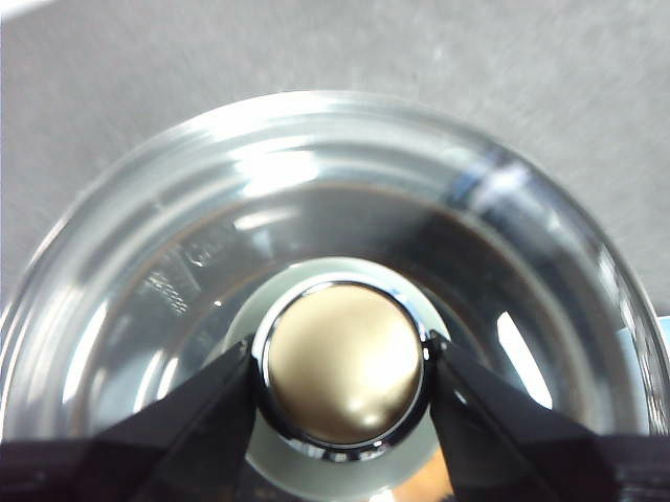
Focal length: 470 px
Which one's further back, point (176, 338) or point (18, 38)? Of point (176, 338) and point (18, 38), the camera is farther from point (18, 38).
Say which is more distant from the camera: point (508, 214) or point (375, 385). When point (508, 214) and point (375, 385) are compared by camera distance, the farther is point (508, 214).
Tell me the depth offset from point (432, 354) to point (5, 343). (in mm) The front-to-back separation from point (432, 354) back to point (5, 343) is 45 mm.
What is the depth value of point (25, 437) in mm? The distance from the camera to point (25, 437) is 165 mm.
